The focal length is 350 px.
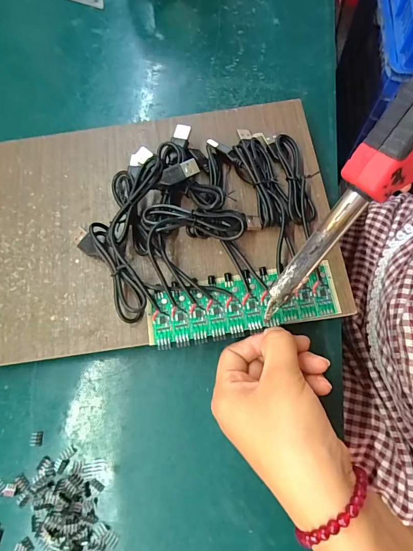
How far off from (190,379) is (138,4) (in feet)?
1.454

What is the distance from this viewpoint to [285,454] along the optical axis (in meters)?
0.187

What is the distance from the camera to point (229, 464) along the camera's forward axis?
0.856ft

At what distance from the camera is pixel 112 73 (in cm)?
37.8

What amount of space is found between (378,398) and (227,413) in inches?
8.18

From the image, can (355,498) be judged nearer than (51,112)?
Yes

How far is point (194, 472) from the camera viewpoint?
26.1 cm

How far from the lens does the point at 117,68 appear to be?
1.248 ft

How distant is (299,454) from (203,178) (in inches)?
8.53

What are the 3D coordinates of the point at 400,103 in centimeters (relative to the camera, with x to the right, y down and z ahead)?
(10.7, -9.4, 18.0)

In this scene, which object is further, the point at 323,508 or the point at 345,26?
the point at 345,26

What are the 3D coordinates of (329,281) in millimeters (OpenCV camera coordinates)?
(94, 4, 259)

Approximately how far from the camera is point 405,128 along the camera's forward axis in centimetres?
17.8

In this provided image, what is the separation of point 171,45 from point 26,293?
1.020 feet

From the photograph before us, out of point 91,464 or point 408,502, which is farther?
point 408,502

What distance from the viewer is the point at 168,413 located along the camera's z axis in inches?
10.83

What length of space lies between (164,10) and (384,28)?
0.662 meters

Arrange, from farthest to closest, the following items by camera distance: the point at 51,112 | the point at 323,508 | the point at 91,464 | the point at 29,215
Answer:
1. the point at 51,112
2. the point at 29,215
3. the point at 91,464
4. the point at 323,508

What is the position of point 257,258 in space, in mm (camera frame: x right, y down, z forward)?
(40, -14, 271)

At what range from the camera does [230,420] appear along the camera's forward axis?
0.217 meters

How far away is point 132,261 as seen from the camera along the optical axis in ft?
0.923

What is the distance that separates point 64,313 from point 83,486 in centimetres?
12.6

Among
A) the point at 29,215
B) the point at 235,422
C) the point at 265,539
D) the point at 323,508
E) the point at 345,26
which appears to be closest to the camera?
the point at 323,508
